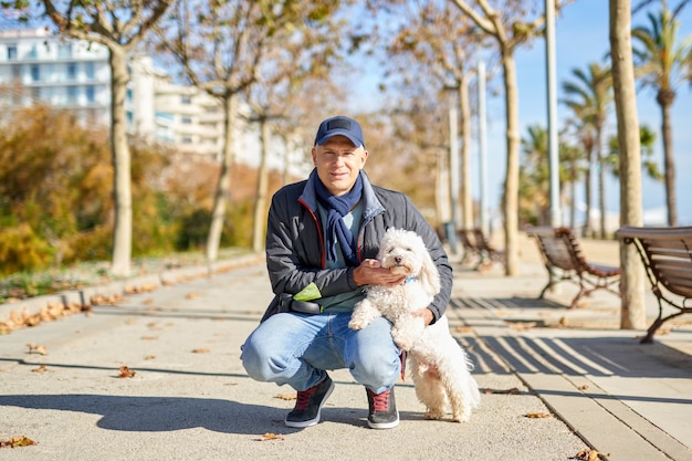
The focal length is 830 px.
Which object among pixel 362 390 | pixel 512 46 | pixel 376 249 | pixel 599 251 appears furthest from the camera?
pixel 599 251

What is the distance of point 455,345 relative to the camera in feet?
16.0

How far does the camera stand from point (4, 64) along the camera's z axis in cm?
7106

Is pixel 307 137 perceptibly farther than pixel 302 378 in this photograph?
Yes

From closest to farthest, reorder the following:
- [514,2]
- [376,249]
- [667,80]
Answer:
[376,249]
[514,2]
[667,80]

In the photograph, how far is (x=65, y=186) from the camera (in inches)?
830

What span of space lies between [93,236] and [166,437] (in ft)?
56.7

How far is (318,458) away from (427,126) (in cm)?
4388

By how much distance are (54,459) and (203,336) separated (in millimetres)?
4848

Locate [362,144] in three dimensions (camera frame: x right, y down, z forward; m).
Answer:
(0.09, -0.50, 4.87)

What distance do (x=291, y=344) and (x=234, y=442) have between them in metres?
0.62

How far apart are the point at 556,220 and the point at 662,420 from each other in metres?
9.25

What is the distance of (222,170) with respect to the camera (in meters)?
24.8

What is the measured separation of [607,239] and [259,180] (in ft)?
112

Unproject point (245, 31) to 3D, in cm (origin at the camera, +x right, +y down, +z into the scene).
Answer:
(-290, -577, 2417)

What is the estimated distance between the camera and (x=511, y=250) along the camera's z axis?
58.2ft

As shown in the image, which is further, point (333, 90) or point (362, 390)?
point (333, 90)

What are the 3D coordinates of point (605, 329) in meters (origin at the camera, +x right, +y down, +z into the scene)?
(2.77, 1.06, 8.91)

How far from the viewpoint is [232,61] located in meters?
24.3

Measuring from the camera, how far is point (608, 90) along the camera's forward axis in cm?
5531

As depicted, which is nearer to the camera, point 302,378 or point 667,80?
point 302,378

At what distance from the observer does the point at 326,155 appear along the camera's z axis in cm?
484

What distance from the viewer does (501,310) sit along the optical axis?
11.2m
